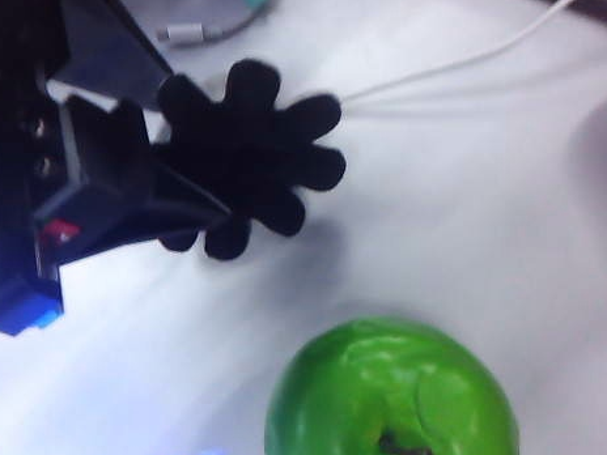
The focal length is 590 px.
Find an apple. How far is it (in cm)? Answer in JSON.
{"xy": [391, 432], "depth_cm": 17.9}
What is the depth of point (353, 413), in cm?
18.0
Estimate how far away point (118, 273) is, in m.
0.280
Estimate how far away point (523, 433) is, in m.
0.228
